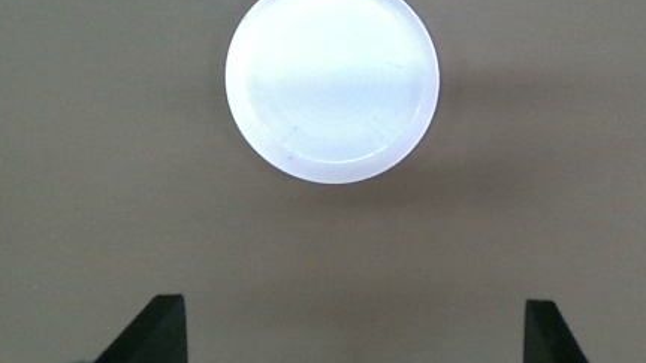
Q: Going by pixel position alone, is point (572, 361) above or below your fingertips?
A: Below.
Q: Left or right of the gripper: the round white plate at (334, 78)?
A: Left.
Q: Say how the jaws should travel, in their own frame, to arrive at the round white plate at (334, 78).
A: Left 1.7 in, up 1.6 in, forward 14.1 in.
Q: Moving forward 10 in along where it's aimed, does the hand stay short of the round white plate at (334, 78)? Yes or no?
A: Yes.
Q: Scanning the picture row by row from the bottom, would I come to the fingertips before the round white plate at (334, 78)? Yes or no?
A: Yes.
